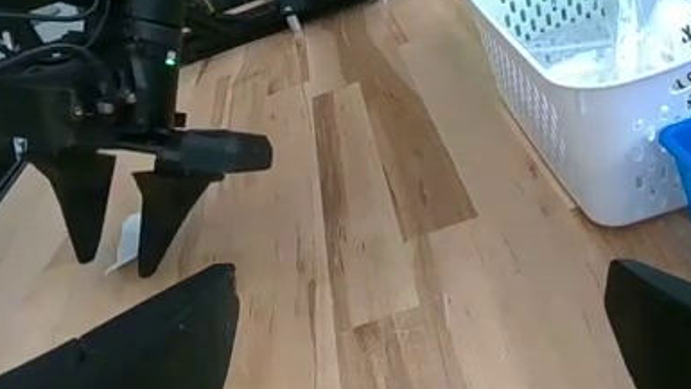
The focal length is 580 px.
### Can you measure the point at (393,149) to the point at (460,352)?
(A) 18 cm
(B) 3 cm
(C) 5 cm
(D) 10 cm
A

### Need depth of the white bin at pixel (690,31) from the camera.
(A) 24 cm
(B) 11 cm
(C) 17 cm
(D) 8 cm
A

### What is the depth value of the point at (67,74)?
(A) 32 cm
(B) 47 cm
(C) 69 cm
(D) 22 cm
A

